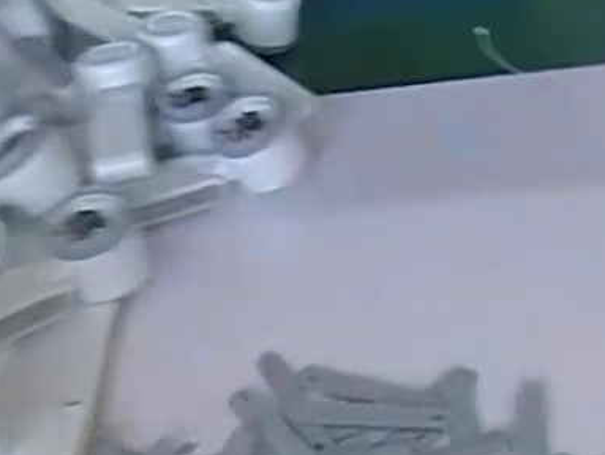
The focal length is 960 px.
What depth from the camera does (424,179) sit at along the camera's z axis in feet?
2.54

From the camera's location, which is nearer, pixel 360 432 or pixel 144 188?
pixel 360 432

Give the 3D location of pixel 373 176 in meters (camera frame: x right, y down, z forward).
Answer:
(0.058, -0.042, 0.780)

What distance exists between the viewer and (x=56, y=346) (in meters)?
0.60

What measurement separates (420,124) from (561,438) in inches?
10.72

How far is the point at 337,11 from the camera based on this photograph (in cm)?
99.0

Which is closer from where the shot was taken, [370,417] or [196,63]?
[370,417]

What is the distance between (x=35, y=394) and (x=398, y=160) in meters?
0.34

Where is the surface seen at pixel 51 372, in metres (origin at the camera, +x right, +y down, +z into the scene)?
(-0.146, 0.085, 0.587)

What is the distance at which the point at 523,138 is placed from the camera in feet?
2.46

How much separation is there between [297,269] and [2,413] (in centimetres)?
27.4

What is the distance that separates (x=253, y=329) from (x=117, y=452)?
0.727 feet

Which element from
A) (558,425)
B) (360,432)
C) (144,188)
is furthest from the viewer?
(558,425)

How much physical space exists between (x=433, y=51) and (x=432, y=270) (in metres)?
0.32

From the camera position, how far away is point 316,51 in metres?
0.99

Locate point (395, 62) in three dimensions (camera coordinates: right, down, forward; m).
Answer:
(0.098, -0.173, 1.002)

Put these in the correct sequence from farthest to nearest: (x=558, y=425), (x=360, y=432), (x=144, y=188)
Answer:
(x=558, y=425), (x=144, y=188), (x=360, y=432)

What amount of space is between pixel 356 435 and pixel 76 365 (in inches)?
7.10

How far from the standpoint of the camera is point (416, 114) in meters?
0.78

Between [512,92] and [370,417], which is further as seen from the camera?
[512,92]

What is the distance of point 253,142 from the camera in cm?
68.1

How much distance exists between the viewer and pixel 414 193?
776 millimetres

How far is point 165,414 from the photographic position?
0.73m
